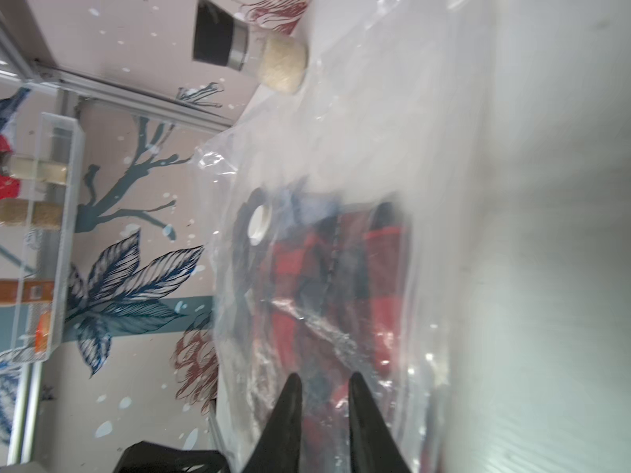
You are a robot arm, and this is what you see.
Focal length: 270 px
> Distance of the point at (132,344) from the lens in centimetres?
That's 66.1 cm.
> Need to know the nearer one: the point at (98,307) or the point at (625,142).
The closer one is the point at (625,142).
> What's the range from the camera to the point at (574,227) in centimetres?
10.8 cm or so.
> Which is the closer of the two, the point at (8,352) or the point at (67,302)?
The point at (8,352) is in front.
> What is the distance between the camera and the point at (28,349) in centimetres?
49.9 cm or so.
